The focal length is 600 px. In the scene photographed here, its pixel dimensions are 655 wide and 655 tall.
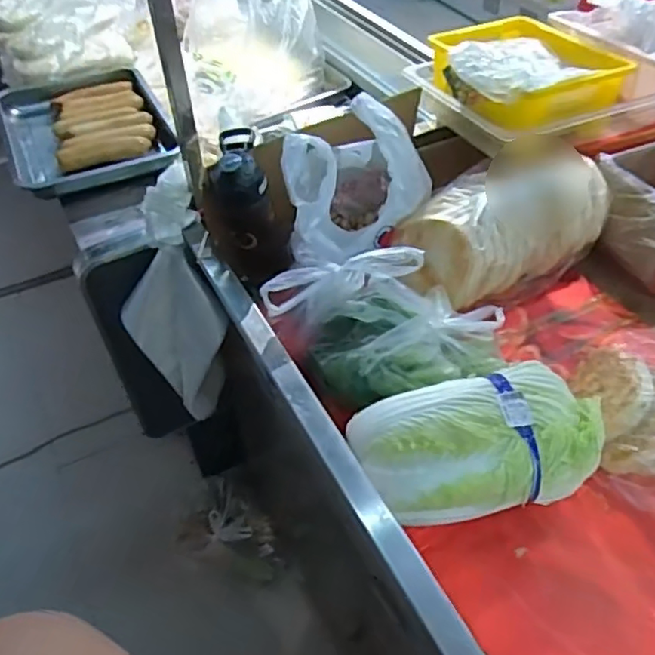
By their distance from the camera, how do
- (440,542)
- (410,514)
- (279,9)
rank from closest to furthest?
(410,514) < (440,542) < (279,9)

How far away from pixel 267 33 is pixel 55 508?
1.237 m

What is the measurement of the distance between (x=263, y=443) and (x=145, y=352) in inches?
14.04

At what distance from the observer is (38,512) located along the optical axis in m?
1.043

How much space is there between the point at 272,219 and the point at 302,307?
17.9 centimetres

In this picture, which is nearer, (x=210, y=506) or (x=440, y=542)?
(x=440, y=542)

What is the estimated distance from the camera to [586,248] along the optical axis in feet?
2.789

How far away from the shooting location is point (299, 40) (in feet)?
5.158

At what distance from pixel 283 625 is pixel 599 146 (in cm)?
97.2

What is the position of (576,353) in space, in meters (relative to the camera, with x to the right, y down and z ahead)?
(0.324, 0.034, 0.779)

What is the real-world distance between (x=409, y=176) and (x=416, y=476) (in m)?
0.426

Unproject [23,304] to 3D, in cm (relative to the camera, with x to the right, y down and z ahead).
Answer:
(-67.4, -5.1, 132.5)

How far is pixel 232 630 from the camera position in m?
1.067

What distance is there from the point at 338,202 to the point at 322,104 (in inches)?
25.31

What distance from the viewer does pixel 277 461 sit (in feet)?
3.752

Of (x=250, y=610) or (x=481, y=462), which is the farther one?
(x=250, y=610)

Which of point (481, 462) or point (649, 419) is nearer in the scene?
point (481, 462)

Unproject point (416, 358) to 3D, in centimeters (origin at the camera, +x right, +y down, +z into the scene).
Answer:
(9.9, 3.4, 66.7)

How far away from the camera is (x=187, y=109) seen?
2.377 ft

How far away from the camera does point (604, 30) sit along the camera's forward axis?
1.036m

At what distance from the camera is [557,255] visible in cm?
84.1

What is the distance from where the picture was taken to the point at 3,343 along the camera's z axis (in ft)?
4.253

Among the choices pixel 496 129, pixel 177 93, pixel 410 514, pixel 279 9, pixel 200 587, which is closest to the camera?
pixel 410 514
